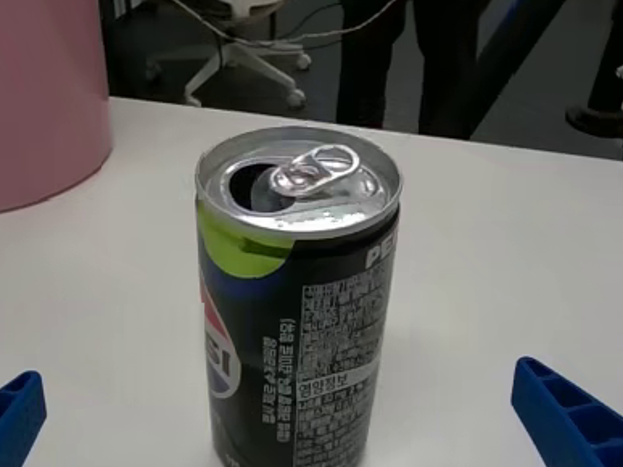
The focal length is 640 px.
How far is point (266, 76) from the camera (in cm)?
248.2
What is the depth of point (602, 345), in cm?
25.4
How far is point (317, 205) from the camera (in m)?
0.152
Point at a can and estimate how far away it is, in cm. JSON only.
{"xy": [298, 308], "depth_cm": 15.3}
